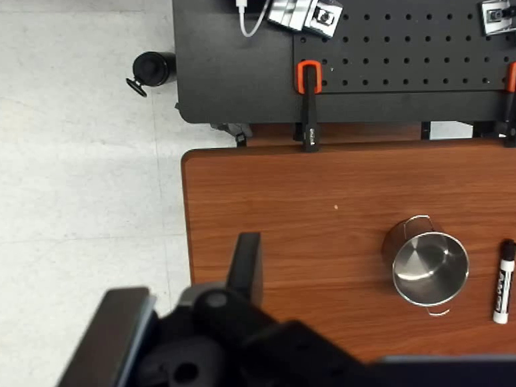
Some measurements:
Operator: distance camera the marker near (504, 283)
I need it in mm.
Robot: About 692 mm from the camera.
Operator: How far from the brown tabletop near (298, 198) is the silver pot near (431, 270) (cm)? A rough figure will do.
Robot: Best guess: 21 cm.
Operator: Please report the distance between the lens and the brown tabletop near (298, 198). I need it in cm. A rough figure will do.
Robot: Around 64 cm.
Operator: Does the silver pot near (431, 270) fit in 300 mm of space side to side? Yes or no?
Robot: yes
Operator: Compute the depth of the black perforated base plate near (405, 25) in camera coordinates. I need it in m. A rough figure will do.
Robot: I'd estimate 0.60 m.
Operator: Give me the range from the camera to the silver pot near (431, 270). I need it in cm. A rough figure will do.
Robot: The silver pot near (431, 270) sits about 67 cm away.
